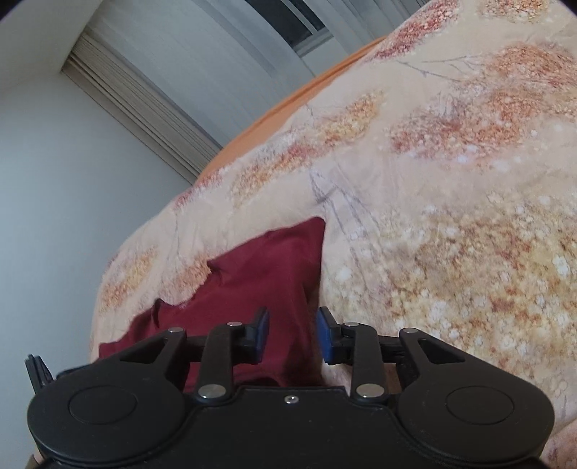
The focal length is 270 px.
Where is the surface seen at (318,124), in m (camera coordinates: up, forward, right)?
(0.191, 0.384, 0.037)

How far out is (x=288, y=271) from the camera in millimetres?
208

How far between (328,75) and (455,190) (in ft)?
3.62

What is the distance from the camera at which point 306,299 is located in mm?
194

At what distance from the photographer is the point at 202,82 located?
6.590ft

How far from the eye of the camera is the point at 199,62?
186.8cm

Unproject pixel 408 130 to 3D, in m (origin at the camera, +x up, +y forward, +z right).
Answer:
(0.118, 0.236, 0.114)

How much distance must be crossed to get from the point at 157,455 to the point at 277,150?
424mm

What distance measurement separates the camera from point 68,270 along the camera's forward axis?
1.25 meters

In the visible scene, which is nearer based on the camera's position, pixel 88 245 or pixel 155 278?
pixel 155 278

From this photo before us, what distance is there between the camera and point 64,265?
4.039 ft

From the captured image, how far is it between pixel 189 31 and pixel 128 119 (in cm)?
106.6

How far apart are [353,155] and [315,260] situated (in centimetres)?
13.3

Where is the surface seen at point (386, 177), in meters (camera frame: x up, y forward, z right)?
(0.062, 0.221, 0.080)

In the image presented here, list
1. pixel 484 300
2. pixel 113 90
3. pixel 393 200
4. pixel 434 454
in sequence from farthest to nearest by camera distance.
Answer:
pixel 113 90, pixel 393 200, pixel 484 300, pixel 434 454

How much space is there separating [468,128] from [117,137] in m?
2.77

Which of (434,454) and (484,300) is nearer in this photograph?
(434,454)

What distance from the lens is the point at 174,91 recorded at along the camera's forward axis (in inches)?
80.06

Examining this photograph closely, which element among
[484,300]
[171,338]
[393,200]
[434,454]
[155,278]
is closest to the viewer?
[434,454]

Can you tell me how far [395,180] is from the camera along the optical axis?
209mm

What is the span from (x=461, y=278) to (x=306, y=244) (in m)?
0.13

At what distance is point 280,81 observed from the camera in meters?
2.04

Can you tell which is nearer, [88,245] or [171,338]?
[171,338]
